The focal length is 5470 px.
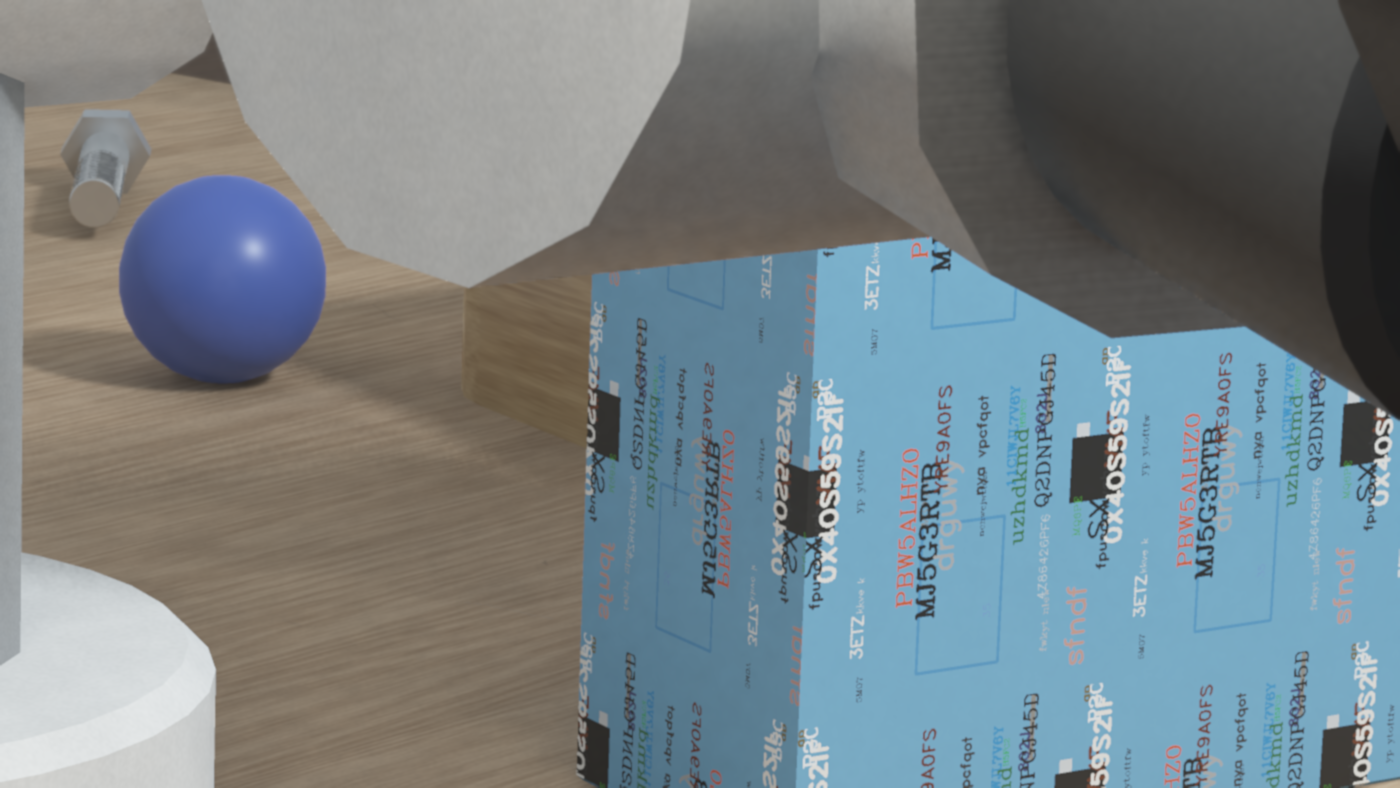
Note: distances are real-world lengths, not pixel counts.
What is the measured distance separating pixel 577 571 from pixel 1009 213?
1.550 ft

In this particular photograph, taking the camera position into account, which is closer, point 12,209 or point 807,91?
point 807,91

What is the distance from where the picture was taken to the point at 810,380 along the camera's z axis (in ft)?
2.637

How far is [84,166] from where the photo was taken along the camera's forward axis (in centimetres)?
128.2

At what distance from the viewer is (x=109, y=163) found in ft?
4.209

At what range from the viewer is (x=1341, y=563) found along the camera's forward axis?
868 mm

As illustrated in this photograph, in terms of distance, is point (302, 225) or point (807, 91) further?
point (302, 225)

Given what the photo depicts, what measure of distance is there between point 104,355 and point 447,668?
9.59 inches

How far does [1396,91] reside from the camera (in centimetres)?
46.1

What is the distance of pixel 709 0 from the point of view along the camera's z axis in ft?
1.705

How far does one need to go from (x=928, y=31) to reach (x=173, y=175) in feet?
2.782

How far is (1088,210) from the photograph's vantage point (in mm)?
520

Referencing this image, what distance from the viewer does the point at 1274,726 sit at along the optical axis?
0.868 metres

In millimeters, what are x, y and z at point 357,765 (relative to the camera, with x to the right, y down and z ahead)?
(-55, 59, 874)

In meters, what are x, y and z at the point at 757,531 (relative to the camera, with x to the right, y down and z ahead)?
(0.009, 0.021, 0.820)

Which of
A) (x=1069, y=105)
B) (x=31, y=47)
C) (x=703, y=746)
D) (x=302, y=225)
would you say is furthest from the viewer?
(x=302, y=225)

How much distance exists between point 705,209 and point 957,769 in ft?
0.991
